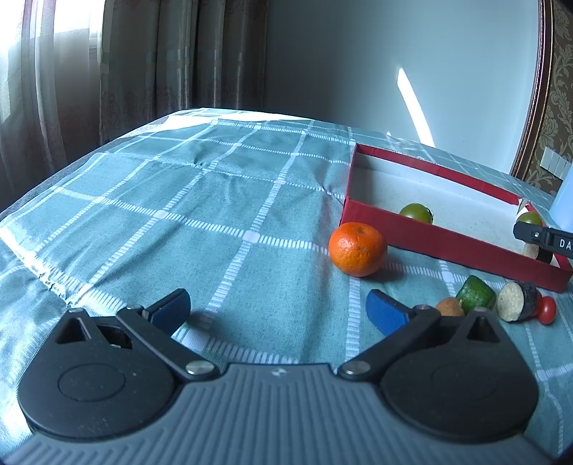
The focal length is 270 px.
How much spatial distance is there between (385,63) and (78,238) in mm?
1178

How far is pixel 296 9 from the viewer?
928 millimetres

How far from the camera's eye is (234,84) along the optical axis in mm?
1061

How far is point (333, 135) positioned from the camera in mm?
471

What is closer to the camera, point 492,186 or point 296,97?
point 492,186

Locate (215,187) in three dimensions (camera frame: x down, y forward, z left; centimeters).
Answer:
(-4.3, 28.5, 6.9)

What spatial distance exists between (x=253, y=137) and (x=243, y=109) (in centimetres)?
86.3

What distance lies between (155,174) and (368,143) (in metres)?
0.398

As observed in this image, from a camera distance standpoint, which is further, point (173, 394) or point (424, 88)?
point (424, 88)

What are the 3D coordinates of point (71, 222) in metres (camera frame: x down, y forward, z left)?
(-0.005, 0.208, 0.207)

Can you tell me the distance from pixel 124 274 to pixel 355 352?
0.164m

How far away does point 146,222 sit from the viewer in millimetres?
222

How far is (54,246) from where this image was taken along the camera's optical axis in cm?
17.6

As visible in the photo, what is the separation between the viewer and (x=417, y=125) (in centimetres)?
96.8

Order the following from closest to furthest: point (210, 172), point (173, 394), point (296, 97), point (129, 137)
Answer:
point (173, 394) → point (210, 172) → point (129, 137) → point (296, 97)

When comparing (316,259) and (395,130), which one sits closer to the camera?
(316,259)

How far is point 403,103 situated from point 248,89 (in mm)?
715

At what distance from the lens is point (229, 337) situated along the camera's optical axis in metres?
0.142

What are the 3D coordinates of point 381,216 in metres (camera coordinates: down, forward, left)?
(-0.009, 0.213, -0.086)

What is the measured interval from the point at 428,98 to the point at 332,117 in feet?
1.494

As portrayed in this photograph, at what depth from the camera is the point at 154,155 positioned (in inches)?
13.50

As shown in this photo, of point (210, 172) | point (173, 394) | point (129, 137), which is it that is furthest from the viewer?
point (129, 137)

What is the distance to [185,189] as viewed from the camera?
275 millimetres
